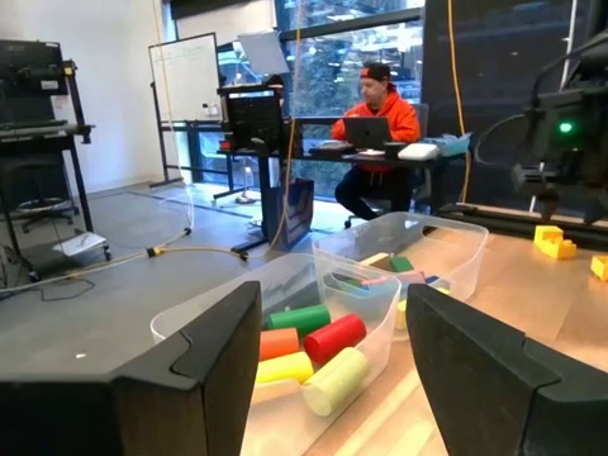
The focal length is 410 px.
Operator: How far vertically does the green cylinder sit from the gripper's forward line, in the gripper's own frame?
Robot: 0.166 metres down.
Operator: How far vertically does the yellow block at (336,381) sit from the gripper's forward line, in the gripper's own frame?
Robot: 0.168 metres down.
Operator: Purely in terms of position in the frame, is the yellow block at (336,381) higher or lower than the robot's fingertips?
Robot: Lower.
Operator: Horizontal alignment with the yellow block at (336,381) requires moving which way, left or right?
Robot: Right.
